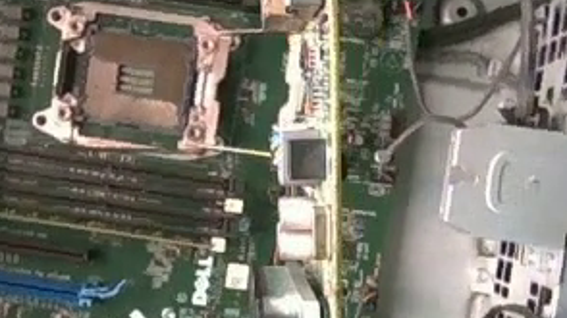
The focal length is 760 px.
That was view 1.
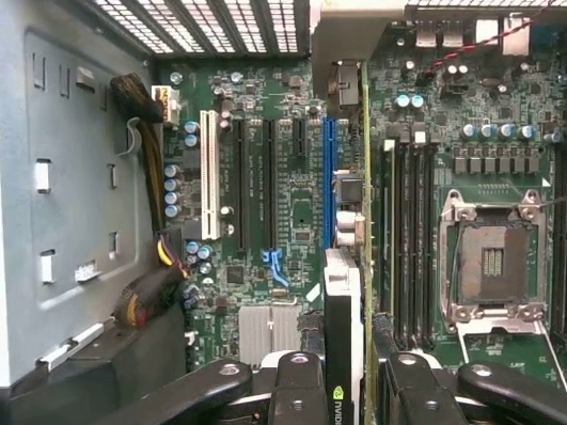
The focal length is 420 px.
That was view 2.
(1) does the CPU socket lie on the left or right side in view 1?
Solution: Left.
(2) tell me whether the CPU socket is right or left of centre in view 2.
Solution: Right.
